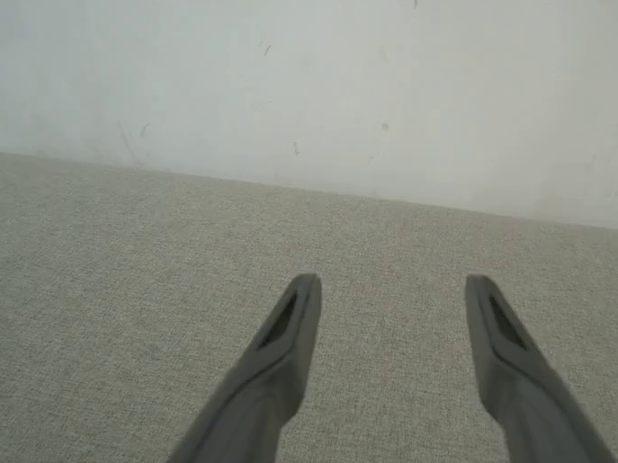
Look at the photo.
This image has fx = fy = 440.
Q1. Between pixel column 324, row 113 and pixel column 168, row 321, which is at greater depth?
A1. pixel column 324, row 113

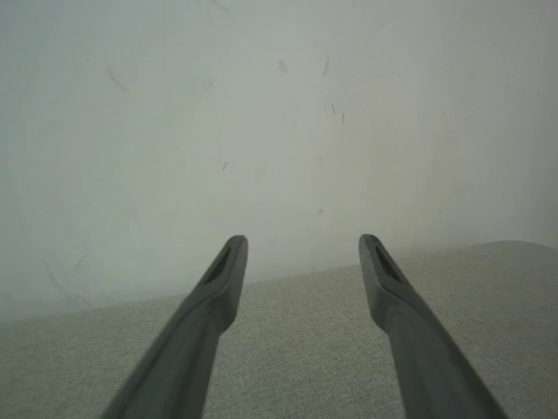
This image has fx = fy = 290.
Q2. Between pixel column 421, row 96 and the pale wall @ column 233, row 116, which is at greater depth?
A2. pixel column 421, row 96

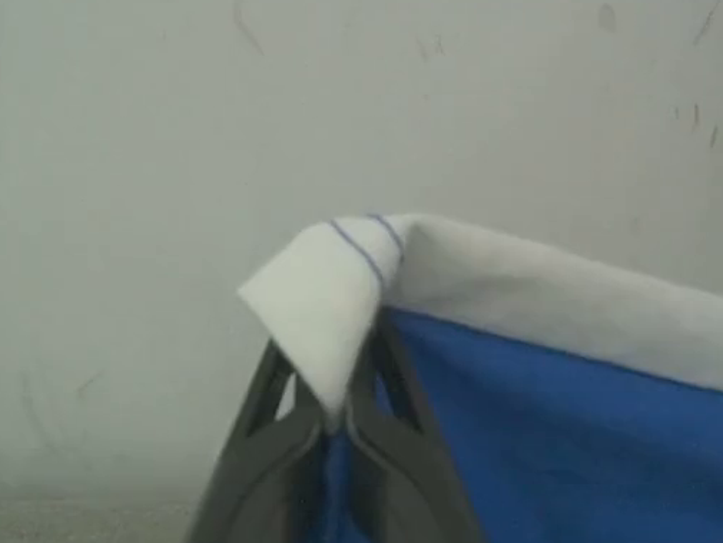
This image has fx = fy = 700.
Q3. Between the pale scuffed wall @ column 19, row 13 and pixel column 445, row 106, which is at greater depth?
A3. pixel column 445, row 106

